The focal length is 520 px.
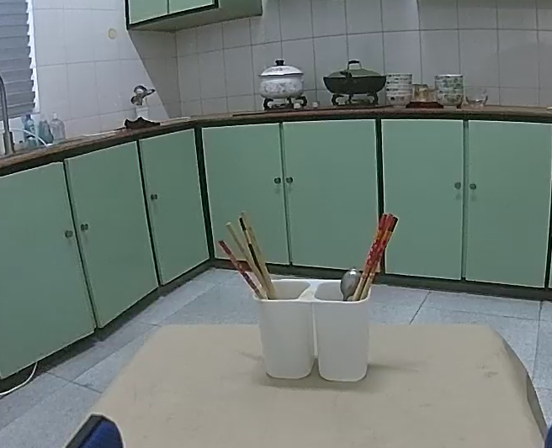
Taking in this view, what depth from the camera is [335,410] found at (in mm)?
605

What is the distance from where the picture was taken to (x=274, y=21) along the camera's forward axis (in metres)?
2.795

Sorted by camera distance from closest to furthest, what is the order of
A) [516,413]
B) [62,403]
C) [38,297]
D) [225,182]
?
1. [516,413]
2. [62,403]
3. [38,297]
4. [225,182]

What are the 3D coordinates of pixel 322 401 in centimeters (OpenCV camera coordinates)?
(5.7, 22.4, 62.6)

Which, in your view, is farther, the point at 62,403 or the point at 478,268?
the point at 478,268

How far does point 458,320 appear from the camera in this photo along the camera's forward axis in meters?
1.882

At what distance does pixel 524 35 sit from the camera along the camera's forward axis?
2178 mm

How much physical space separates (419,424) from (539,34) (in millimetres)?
2247

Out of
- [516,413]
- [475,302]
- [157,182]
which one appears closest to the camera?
[516,413]

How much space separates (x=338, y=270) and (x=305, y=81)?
1094 millimetres

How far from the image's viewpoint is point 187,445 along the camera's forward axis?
1.839ft

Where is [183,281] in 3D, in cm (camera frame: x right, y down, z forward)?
(-46.6, 28.1, 257.4)

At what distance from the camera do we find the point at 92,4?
99.29 inches

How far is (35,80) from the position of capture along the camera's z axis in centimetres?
227.5

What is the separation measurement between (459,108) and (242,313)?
1229mm

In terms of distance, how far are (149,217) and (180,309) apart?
0.434m

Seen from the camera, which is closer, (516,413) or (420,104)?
(516,413)

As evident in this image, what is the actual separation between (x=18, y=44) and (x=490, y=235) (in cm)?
231.7

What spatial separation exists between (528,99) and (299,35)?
126.6 cm

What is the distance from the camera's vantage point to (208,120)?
2.529 meters

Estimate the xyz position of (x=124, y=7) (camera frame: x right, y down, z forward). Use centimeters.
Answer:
(-88.8, -125.9, 272.0)

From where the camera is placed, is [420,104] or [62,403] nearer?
[62,403]

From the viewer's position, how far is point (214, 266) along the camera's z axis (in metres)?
2.746
